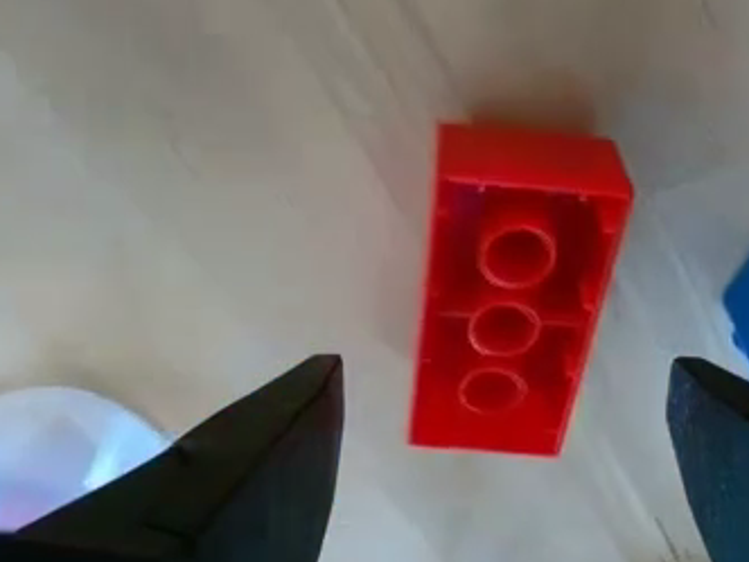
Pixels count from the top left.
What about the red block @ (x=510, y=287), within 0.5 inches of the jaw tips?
no
